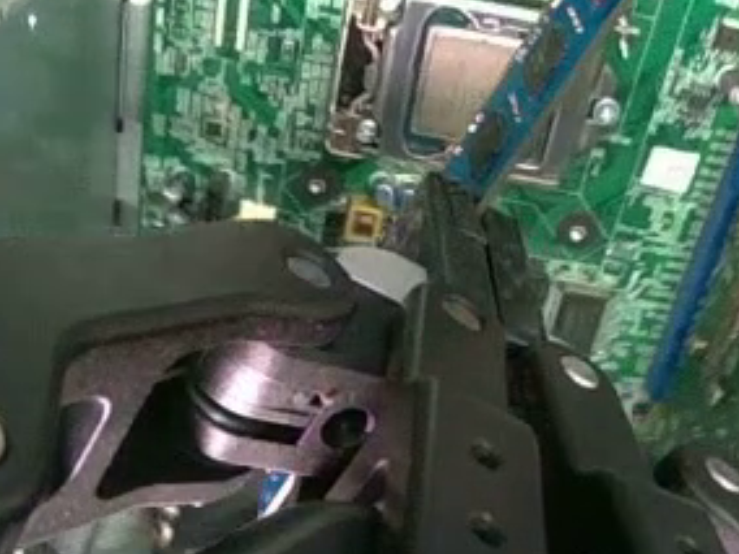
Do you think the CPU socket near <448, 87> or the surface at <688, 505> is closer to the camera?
the surface at <688, 505>
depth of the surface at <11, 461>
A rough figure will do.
approximately 7 centimeters
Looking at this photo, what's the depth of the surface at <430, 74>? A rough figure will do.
approximately 27 centimeters
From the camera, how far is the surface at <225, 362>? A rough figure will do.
approximately 11 centimeters
